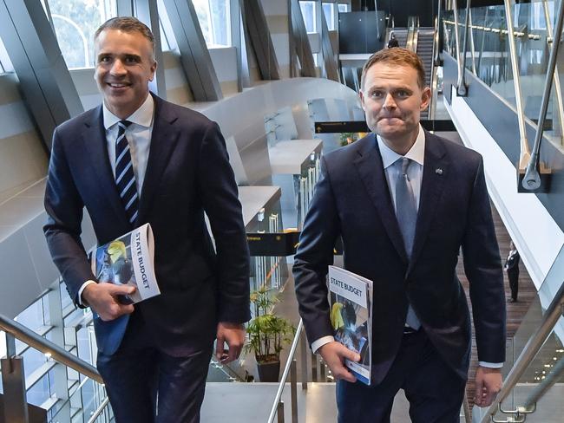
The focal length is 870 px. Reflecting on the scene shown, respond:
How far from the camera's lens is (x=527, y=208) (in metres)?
5.72

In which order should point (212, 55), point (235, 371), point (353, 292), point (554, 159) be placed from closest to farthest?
1. point (353, 292)
2. point (554, 159)
3. point (235, 371)
4. point (212, 55)

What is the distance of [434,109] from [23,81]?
15.7 meters

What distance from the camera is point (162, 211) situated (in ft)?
8.68

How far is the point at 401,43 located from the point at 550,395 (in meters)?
31.0

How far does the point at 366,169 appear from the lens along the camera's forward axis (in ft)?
8.45

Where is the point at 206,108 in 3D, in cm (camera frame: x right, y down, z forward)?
(-142, -192, 1623)

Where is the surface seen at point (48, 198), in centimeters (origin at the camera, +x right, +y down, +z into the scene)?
(-76, -4, 281)

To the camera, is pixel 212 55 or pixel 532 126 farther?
pixel 212 55

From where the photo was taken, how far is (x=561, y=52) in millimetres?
4680

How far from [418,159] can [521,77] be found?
3993 mm

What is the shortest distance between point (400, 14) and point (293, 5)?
13.6 meters

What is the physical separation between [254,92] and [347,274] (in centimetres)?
1860

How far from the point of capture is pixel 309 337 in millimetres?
2684

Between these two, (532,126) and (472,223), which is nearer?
(472,223)

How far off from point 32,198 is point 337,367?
6.88 m

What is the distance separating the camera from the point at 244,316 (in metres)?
2.72

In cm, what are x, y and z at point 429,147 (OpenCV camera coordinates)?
(44, -19, 259)

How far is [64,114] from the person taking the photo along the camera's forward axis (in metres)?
9.68

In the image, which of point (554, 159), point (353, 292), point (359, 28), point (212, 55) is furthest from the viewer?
point (359, 28)

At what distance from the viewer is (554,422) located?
13.7 feet

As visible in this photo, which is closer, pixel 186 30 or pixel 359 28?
pixel 186 30

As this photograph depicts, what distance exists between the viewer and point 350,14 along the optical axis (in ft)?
114
